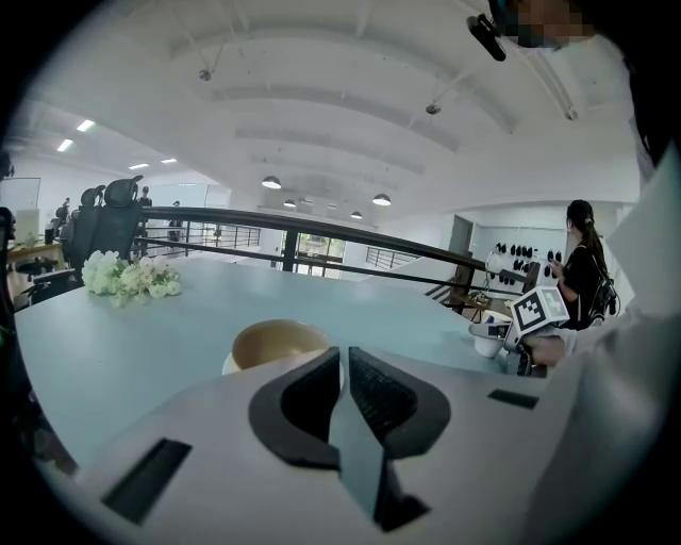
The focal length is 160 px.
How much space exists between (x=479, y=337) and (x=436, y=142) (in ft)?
14.035

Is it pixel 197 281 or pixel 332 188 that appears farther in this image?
pixel 332 188

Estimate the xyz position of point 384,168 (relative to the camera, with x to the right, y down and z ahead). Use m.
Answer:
(1.293, -3.025, 4.225)

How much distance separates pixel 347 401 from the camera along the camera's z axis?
16.0 centimetres

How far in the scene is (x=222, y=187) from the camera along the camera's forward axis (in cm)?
435.8

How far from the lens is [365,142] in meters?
3.330

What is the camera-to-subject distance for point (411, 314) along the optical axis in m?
0.477

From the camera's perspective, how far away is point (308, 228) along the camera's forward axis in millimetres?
837

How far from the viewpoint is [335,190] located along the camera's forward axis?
18.245 ft

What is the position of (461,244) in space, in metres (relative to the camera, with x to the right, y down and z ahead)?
(3.295, -0.710, 3.775)

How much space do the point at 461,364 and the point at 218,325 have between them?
46.5 centimetres

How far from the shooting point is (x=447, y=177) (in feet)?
10.285

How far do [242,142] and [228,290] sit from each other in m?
5.355

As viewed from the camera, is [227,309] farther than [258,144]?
No

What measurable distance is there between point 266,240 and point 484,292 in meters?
7.556

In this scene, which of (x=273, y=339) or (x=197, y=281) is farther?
(x=197, y=281)

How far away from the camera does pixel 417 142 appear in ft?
9.500
